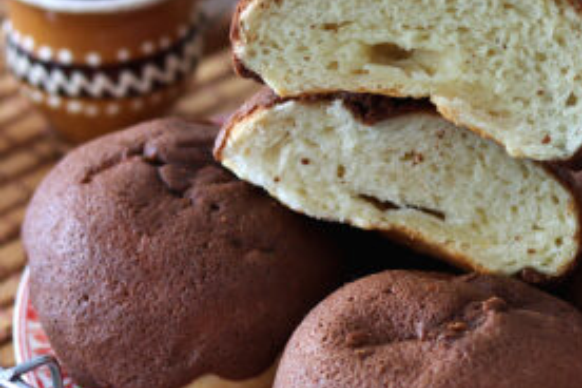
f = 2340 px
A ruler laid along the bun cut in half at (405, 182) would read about 3.8 inches.
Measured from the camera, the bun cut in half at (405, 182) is 24.2 inches away.
